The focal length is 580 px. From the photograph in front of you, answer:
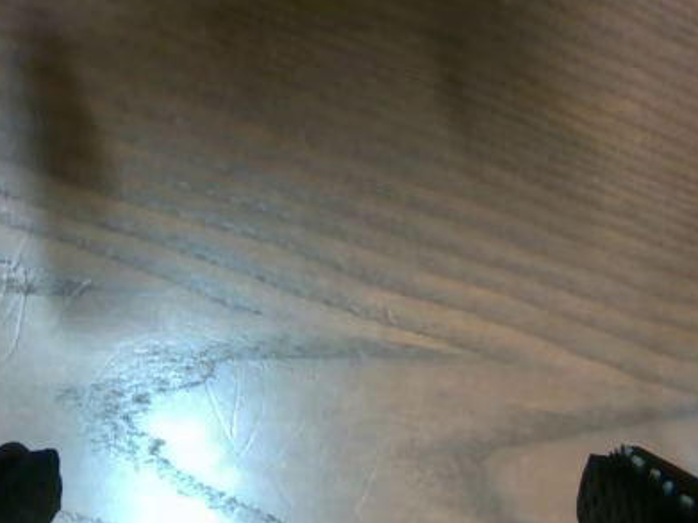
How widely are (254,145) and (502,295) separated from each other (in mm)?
87

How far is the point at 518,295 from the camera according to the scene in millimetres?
180

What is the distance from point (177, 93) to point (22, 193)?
0.044m

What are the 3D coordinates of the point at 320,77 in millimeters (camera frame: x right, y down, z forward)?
(-7, -46, 147)

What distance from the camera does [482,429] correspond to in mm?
190

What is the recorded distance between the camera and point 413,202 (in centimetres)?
16.2

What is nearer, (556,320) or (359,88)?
(359,88)

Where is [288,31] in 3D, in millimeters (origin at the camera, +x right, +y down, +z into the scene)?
(-15, -56, 142)

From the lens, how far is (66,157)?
13.6 cm

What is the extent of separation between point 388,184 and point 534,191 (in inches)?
1.77

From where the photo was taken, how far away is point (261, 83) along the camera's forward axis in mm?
143

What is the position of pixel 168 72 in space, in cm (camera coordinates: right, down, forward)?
(-4.3, -4.5, 13.7)

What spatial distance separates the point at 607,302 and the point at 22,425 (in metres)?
0.178

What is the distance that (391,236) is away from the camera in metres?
0.163

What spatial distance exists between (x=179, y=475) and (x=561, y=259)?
132 millimetres

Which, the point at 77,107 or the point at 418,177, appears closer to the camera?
the point at 77,107

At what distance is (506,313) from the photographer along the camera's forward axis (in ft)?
0.591

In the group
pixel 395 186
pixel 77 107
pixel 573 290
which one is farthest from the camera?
pixel 573 290

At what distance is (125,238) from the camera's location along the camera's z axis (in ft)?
0.473

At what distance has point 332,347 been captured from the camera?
0.168 m

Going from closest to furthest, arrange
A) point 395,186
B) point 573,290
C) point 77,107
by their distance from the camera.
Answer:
point 77,107
point 395,186
point 573,290

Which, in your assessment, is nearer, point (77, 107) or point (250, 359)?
point (77, 107)

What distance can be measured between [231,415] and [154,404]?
2.2cm
